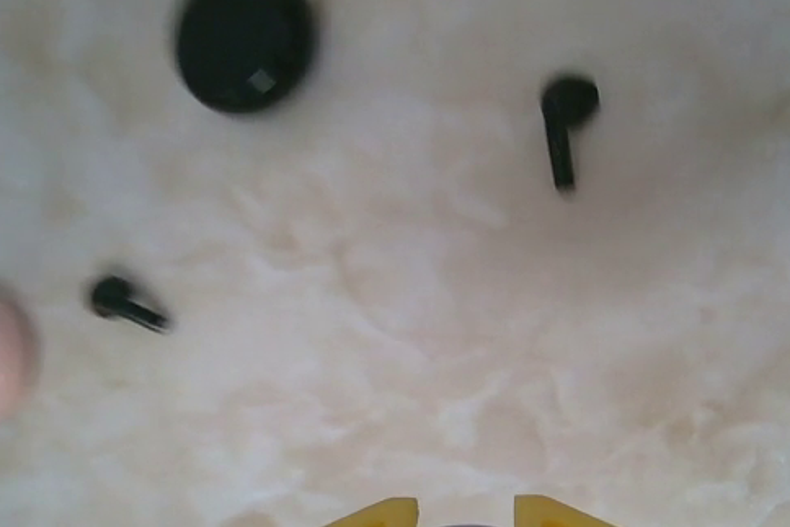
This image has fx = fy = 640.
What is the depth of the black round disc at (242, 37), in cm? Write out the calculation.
Physical size ≈ 4.5 cm
Edge pixels: (177, 37), (315, 37)
Size in the image = 315 − 177 = 138 px
Distance from the camera = focal length × physical size / size in the image = 640 × 4.5 / 138 = 20.9 cm
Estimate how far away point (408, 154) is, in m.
0.202
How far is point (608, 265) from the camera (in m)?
0.184
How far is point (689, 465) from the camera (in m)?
0.178
